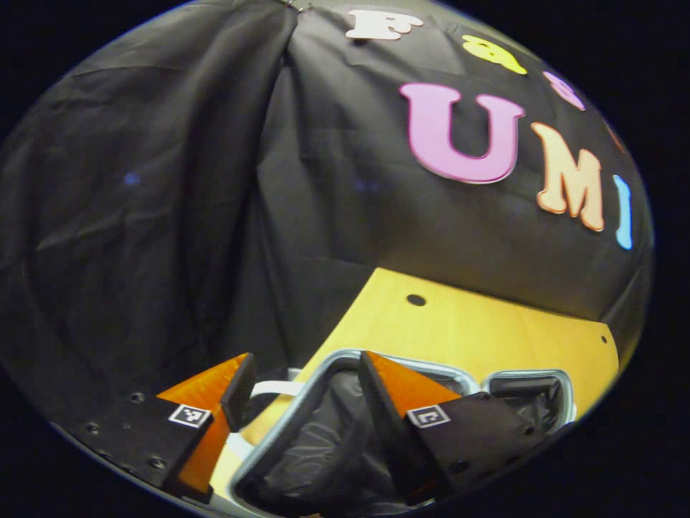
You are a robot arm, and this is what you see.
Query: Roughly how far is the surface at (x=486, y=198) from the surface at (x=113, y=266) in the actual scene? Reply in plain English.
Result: The real-world distance between the surface at (x=486, y=198) and the surface at (x=113, y=266) is approximately 0.847 m.
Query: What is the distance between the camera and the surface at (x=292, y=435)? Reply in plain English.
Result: The picture puts the surface at (x=292, y=435) at a depth of 0.180 m.
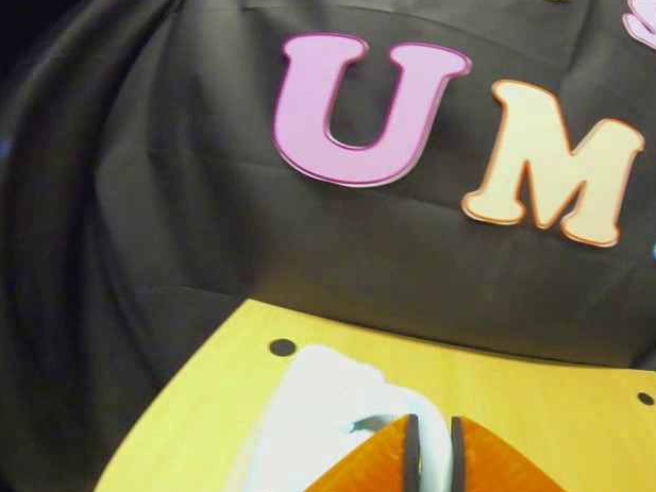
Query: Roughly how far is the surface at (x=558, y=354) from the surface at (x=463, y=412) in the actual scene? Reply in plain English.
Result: The real-world distance between the surface at (x=558, y=354) and the surface at (x=463, y=412) is approximately 0.319 m.
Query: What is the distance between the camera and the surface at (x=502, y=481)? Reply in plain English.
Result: The picture puts the surface at (x=502, y=481) at a depth of 0.065 m.
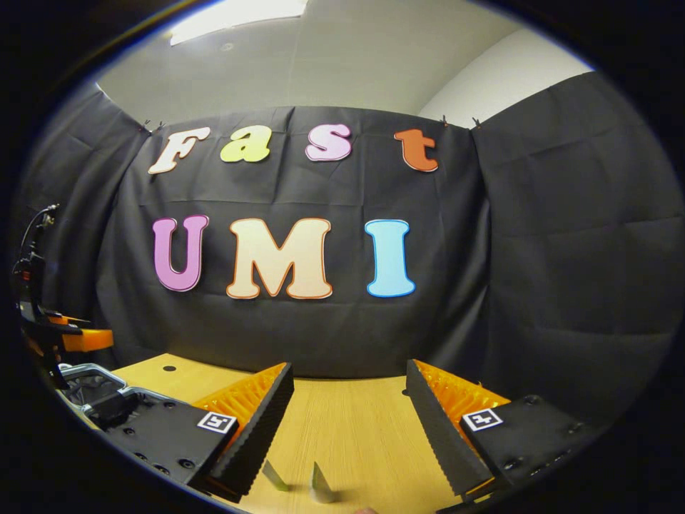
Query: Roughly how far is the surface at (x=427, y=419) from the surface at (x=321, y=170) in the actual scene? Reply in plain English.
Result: The real-world distance between the surface at (x=427, y=419) and the surface at (x=321, y=170) is approximately 0.872 m.
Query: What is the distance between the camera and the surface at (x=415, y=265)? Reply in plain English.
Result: The picture puts the surface at (x=415, y=265) at a depth of 0.785 m.
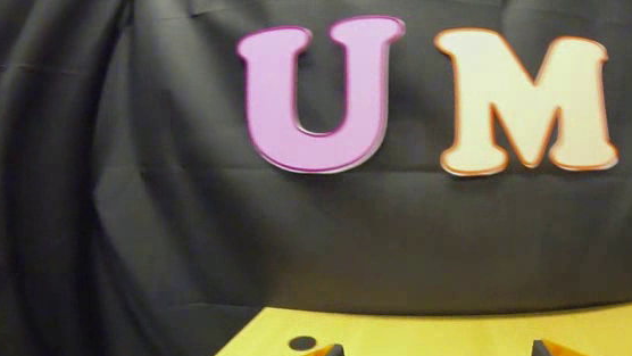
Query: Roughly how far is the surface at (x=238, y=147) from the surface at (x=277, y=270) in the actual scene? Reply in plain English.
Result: The real-world distance between the surface at (x=238, y=147) and the surface at (x=277, y=270) is approximately 0.280 m.
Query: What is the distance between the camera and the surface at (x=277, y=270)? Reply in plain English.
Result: The picture puts the surface at (x=277, y=270) at a depth of 0.716 m.
